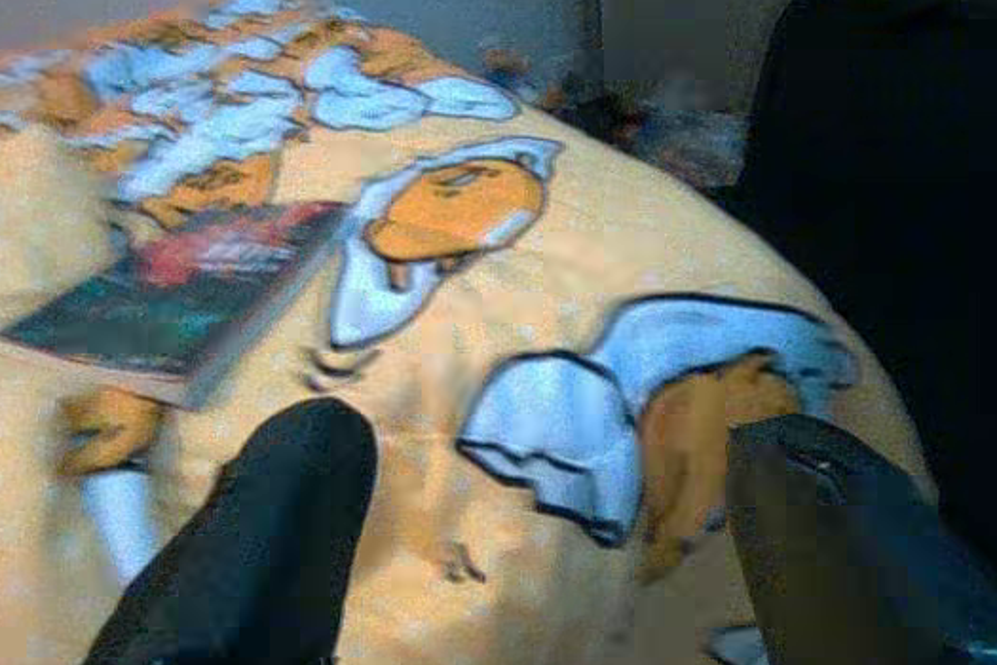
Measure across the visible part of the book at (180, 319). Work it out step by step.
Actual span ≈ 19.0 cm
Edge pixels: (87, 375), (337, 227)
Span in the image = sqrt((337 - 87)^2 + (375 - 227)^2) = 291 px
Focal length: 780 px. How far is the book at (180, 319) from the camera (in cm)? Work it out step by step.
Depth = focal length * actual span / span in the image = 780 * 19.0 / 291 = 50.9 cm
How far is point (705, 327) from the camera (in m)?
0.466
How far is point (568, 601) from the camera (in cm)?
41.6
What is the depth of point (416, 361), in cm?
44.1
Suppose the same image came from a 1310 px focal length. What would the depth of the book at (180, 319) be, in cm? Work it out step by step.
Depth = focal length * actual span / span in the image = 1310 * 19.0 / 291 = 85.5 cm
